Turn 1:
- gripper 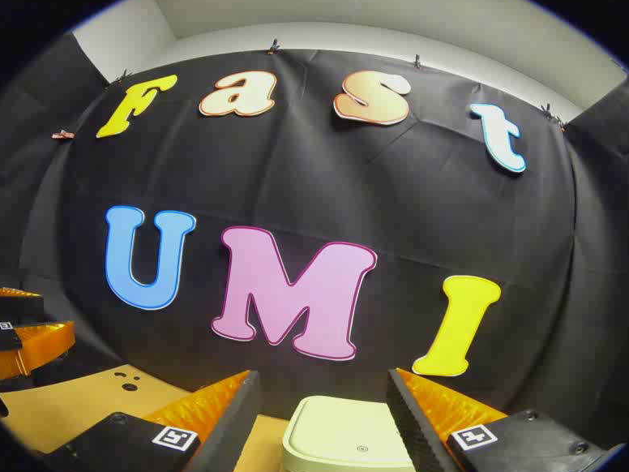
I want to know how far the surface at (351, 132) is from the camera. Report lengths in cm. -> 58.0 centimeters
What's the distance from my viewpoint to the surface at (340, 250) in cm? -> 53.9 centimeters
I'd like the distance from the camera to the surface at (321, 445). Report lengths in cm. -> 22.0 centimeters
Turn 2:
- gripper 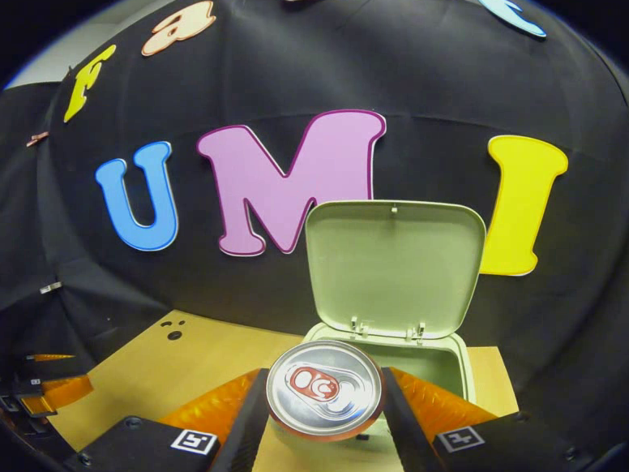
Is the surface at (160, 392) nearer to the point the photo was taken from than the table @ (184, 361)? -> yes
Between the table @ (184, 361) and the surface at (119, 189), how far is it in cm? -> 54.8 centimeters
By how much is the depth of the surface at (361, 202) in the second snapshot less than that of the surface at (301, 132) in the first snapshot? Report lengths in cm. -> 33.6 centimeters
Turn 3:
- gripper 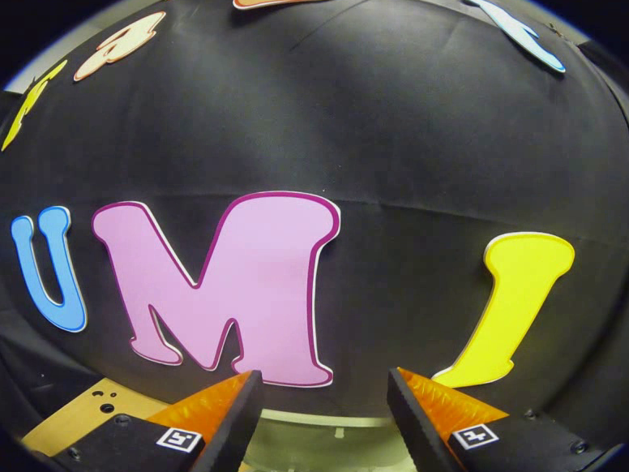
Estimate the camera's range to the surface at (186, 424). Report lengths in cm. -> 6.7 centimeters
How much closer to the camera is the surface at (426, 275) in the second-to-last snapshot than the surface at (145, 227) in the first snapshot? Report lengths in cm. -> 32.3 centimeters
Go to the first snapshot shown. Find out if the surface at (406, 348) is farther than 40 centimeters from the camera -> yes
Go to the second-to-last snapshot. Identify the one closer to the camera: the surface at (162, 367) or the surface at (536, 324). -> the surface at (536, 324)
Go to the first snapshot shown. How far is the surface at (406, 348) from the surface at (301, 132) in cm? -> 62.4 centimeters
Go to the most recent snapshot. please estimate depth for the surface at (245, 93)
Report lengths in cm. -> 23.9 centimeters
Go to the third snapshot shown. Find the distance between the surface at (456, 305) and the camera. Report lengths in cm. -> 26.4 centimeters
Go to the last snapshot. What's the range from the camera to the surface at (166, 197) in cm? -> 26.8 centimeters
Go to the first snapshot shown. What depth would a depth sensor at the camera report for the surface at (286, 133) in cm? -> 58.8 centimeters
